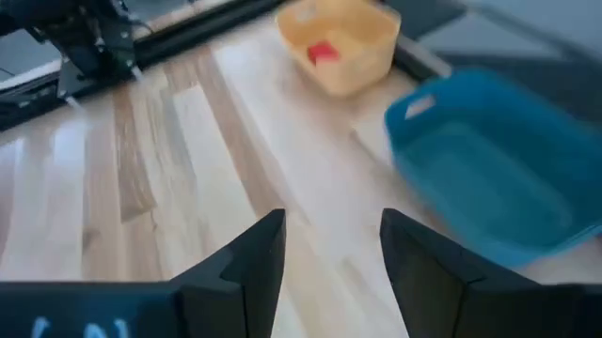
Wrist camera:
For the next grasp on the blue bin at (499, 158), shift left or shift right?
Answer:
right
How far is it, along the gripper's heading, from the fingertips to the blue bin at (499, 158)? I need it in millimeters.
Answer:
163
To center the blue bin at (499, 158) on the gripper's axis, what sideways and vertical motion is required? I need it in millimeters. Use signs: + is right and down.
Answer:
(162, 29)
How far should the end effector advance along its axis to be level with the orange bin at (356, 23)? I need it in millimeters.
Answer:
355
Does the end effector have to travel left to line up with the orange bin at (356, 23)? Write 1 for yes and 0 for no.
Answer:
0
